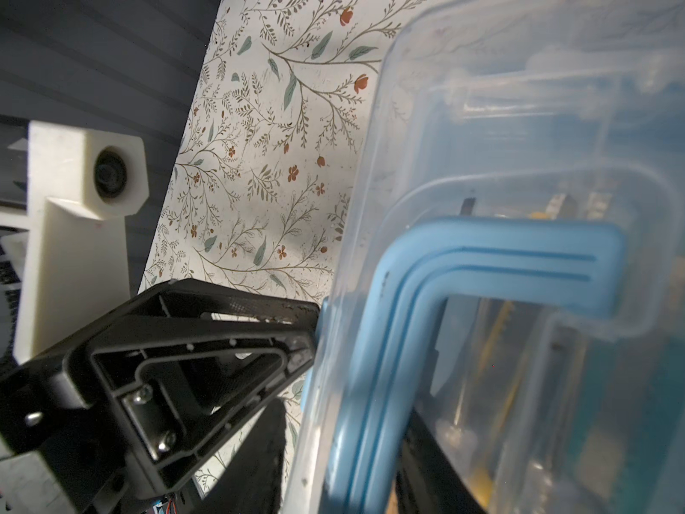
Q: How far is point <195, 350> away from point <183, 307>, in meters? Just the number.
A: 0.038
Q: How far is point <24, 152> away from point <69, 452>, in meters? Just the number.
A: 0.100
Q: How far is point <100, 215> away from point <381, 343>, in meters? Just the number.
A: 0.118
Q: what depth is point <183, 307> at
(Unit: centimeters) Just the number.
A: 14.3
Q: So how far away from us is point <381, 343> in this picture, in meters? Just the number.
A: 0.079
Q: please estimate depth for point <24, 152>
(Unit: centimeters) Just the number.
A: 9.9
